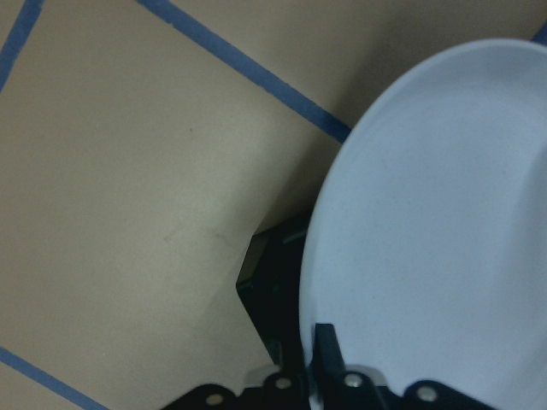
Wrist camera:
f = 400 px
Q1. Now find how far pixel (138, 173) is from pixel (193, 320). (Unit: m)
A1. roughly 0.095 m

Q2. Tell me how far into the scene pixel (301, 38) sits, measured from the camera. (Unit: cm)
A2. Its depth is about 20.9 cm.

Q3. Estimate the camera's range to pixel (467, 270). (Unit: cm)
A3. It's roughly 20.7 cm from the lens.

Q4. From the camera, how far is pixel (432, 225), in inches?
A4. It's roughly 7.7 in from the lens.

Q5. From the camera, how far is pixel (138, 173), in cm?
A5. Roughly 22.6 cm from the viewpoint.

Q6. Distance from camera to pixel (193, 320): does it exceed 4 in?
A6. Yep.

